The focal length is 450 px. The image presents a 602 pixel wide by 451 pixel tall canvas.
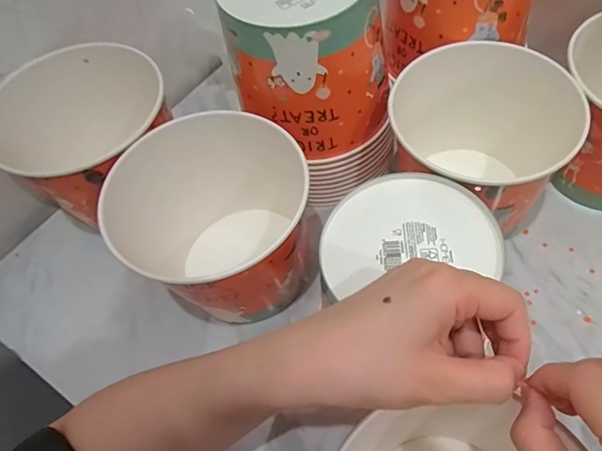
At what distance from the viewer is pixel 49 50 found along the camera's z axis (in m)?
0.494

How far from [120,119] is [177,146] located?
18.6cm

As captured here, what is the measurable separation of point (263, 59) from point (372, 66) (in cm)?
9.5

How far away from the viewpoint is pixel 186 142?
1.411 feet

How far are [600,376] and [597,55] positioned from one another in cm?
37.5

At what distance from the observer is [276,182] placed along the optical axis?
1.677 ft

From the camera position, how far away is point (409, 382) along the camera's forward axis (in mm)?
204

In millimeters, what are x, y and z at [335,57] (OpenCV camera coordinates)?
(30, -133, 368)

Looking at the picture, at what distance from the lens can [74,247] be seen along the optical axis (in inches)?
20.36

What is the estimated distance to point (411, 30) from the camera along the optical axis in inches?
17.05

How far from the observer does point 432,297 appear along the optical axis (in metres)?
0.210

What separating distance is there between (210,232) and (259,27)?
0.733 ft

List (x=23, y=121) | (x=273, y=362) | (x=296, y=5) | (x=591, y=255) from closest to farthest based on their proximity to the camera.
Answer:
(x=273, y=362), (x=296, y=5), (x=591, y=255), (x=23, y=121)

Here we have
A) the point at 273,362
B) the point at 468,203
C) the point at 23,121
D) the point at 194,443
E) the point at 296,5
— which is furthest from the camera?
the point at 23,121

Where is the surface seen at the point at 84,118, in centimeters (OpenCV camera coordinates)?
(-23.2, -11.4, 53.6)

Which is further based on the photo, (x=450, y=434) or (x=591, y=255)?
(x=591, y=255)

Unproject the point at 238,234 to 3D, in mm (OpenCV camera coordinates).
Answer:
(-67, 12, 521)

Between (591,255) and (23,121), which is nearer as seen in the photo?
(591,255)

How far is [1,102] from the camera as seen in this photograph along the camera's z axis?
467 millimetres

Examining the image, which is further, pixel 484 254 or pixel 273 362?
pixel 484 254

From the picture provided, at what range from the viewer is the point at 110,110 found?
0.557 meters

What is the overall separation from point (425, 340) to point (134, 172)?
0.302 meters

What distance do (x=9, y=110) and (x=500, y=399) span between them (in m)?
0.488
